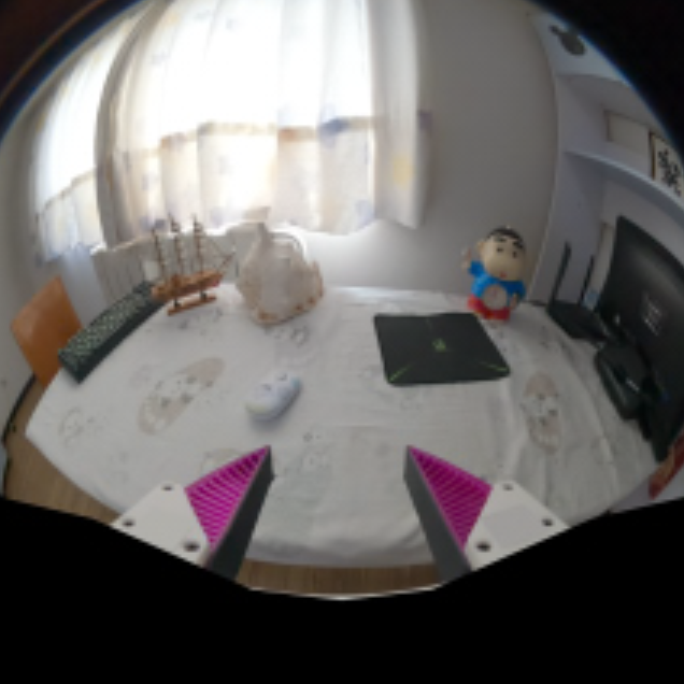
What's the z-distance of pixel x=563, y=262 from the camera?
The depth is 0.569 metres.
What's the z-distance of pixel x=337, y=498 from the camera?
The depth is 0.303 metres.
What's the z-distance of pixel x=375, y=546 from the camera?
The depth is 0.255 metres.
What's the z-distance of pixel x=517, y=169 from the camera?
The depth is 0.643 metres.
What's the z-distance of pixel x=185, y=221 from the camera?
The depth is 0.757 metres.
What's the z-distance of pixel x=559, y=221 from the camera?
The depth is 0.672 metres.
